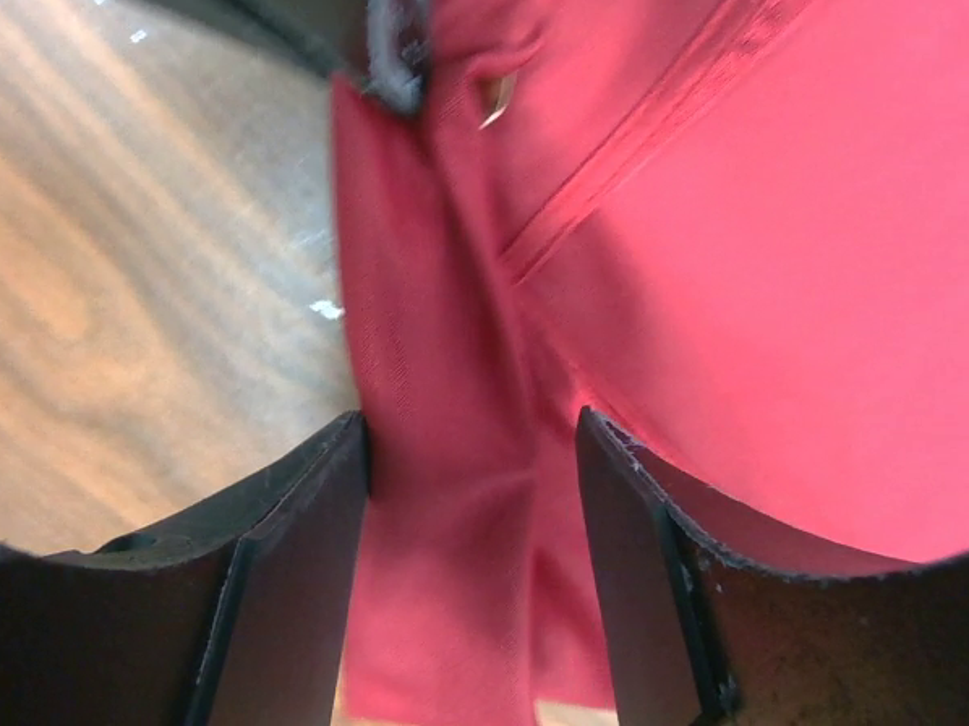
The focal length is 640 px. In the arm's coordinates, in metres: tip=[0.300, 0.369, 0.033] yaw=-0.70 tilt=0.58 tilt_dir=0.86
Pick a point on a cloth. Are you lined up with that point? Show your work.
Cloth: pixel (712, 230)
Going straight down, the gripper lands at: (472, 416)
Gap right in the picture ≈ 0.058 m
Gap up in the picture ≈ 0.043 m
Picture right, in the arm's axes = (cos(yaw), sin(yaw)) = (cos(-0.70), sin(-0.70)) = (0.765, -0.644)
Picture up, in the arm's axes = (-sin(yaw), cos(yaw)) = (0.644, 0.765)
Move = gap right × picture right + gap up × picture up = 0.058 × (0.765, -0.644) + 0.043 × (0.644, 0.765) = (0.072, -0.004) m
New position = tip + move = (0.300, 0.369) + (0.072, -0.004) = (0.372, 0.365) m
Distance to move = √(0.072² + (-0.004)²) = 0.072 m
Lined up (within 0.02 m)? 0.072 ≥ 0.02, so no
